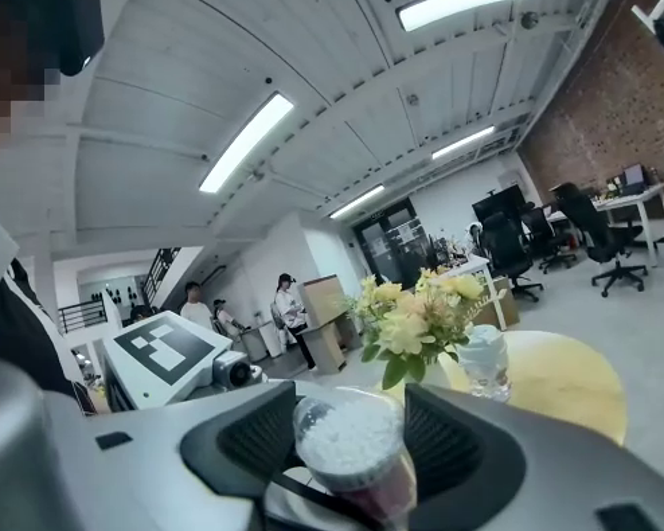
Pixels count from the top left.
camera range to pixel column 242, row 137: 1.469 meters
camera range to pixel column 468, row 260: 2.022 meters
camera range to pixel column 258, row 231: 4.169 meters
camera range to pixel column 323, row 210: 4.392 meters
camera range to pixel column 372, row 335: 0.292 meters
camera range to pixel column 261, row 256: 4.318 meters
